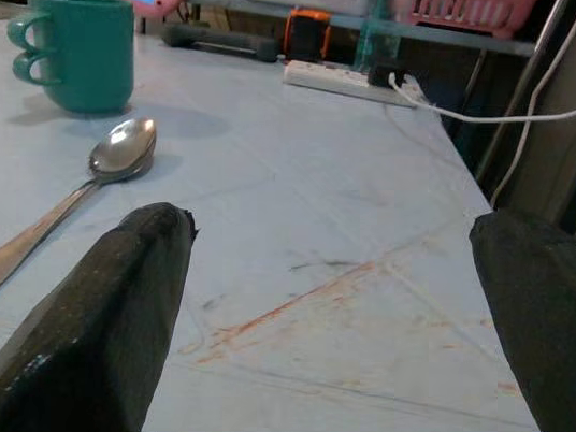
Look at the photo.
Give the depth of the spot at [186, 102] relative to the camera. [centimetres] About 45.7 centimetres.
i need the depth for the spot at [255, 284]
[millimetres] About 217 millimetres.
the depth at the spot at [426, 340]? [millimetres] About 199 millimetres.
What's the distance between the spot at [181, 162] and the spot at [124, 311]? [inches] About 10.8 inches.
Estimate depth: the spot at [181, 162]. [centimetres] About 32.6 centimetres.
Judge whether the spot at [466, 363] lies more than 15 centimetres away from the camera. Yes.
